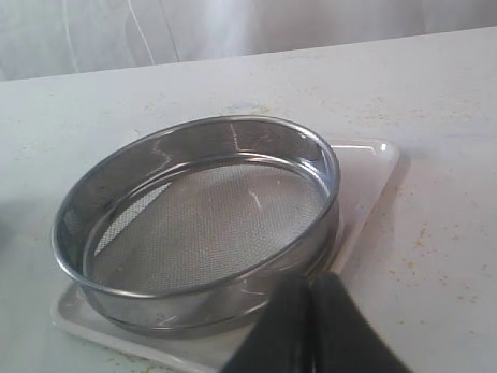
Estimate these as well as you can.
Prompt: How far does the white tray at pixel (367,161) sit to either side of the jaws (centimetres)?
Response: right: 6

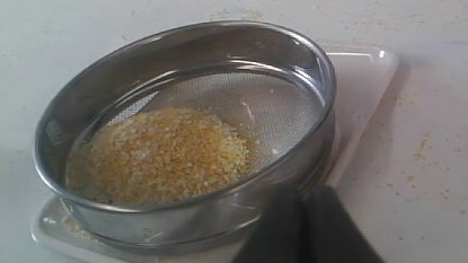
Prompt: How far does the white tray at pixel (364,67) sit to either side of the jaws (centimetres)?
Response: right: 6

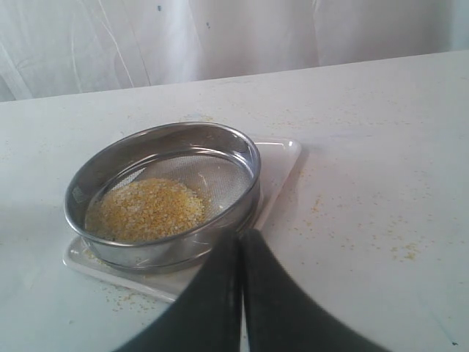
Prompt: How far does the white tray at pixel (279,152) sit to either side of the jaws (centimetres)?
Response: right: 6

